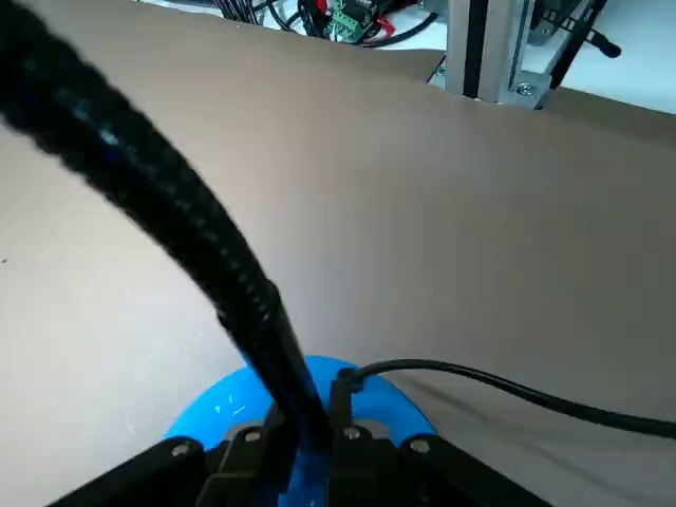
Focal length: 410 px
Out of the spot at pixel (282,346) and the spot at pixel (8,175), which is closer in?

the spot at pixel (282,346)

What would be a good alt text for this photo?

A robot's wrist camera looks past a thick black hose and a round blue part toward a plain grey-brown surface.

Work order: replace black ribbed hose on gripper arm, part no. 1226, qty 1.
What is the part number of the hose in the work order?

The hose's part number is 1226.

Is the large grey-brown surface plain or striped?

Plain

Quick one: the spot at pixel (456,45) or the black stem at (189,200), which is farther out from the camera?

the spot at pixel (456,45)

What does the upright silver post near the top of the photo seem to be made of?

Metal, probably aluminium

